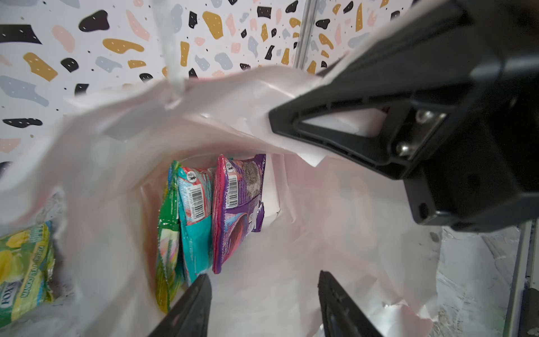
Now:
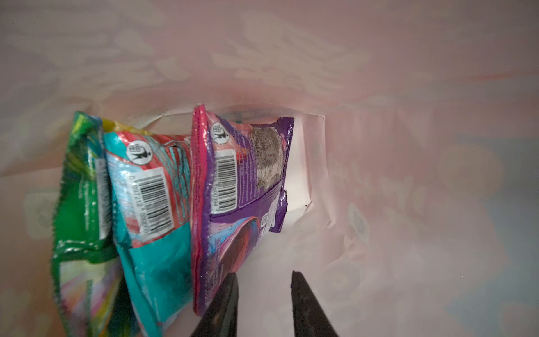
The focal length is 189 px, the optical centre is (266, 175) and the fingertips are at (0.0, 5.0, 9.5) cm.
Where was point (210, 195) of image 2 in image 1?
[225, 198]
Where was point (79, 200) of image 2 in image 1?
[169, 199]
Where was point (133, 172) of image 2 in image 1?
[189, 186]
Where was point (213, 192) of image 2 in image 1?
[227, 196]
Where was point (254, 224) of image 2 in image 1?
[246, 217]
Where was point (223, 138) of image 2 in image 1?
[231, 169]
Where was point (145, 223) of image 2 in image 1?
[193, 212]
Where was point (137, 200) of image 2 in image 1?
[190, 200]
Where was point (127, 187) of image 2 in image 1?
[186, 193]
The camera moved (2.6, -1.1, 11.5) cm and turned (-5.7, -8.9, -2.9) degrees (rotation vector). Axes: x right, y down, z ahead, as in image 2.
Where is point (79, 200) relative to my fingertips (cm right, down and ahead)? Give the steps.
In image 1: (169, 199)
Lens distortion: small
Corrected for the turn = (169, 199) rotated by (5.7, 8.9, 2.9) degrees = (204, 175)
Parallax in x = 204 − 79 = 125 px
Pixels from centre = 204 − 266 = -62 px
Depth = (focal length × move right − pixels from centre × move ahead) ÷ parallax = (189 × 2.6 − (-62) × 11.5) ÷ 125 = (491.4 − (-713)) ÷ 125 = 1204.4 ÷ 125 = 9.6 cm
Right of the camera = (x − centre x) × depth ÷ focal length = (79 − 266) × 9.6 ÷ 189 = -9.5 cm
Down from the camera = (y − centre y) × depth ÷ focal length = (200 − 175) × 9.6 ÷ 189 = 1.3 cm
Offset = (right, down, depth) − fingertips = (-9.5, 1.3, 9.6) − (0.0, 5.0, 9.5) = (-9.5, -3.7, 0.1) cm
Between the fingers? no
